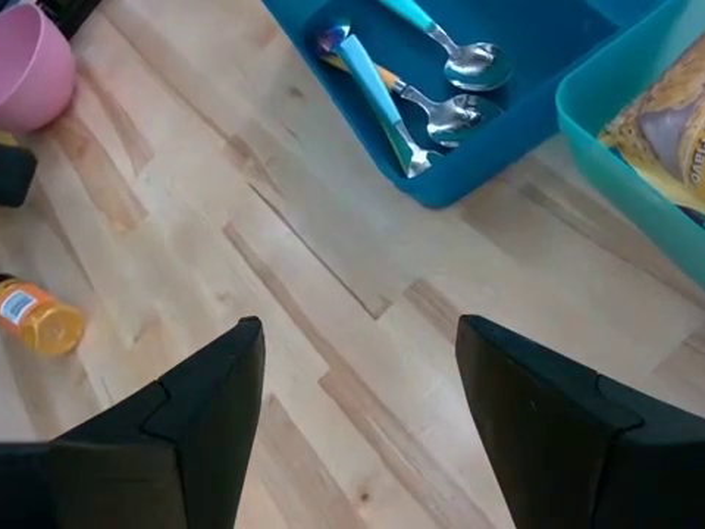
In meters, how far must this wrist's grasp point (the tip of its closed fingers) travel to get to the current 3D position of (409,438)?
0.203

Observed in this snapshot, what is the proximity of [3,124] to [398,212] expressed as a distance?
1.498 ft

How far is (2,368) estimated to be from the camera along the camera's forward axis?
45.6 cm

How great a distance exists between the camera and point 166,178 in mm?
440

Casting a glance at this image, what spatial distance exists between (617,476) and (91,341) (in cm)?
44.7

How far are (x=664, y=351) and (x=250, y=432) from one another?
0.244 m

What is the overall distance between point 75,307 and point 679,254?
18.49 inches

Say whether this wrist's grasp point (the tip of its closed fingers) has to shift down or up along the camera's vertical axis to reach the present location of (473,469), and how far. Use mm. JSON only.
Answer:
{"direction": "down", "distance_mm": 97}

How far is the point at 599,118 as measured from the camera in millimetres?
272

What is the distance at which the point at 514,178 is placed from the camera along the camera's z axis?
1.025 ft

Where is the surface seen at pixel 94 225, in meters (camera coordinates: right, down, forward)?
(-0.257, -0.039, 0.463)

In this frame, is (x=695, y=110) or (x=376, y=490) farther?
(x=376, y=490)

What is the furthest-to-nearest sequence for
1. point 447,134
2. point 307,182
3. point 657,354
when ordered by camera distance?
point 307,182, point 447,134, point 657,354

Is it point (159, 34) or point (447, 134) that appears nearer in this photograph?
point (447, 134)

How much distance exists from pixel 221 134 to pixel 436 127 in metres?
0.204

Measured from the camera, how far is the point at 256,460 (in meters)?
0.325

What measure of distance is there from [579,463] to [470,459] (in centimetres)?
22.2

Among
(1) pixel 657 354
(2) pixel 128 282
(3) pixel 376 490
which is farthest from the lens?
(2) pixel 128 282

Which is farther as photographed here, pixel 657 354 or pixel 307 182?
pixel 307 182

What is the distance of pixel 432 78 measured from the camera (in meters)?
0.353

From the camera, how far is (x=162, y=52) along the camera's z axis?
1.643ft

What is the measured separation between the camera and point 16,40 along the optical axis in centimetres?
53.6

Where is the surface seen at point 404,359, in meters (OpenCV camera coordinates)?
(0.032, 0.060, 0.307)

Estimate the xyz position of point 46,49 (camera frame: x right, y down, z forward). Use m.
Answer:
(-0.321, -0.226, 0.481)

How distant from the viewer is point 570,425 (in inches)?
2.90

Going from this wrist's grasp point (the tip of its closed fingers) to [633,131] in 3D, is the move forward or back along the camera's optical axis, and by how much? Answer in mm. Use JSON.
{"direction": "forward", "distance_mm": 127}

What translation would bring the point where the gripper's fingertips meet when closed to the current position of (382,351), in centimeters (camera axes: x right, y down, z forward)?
(1.4, 3.9, 20.4)
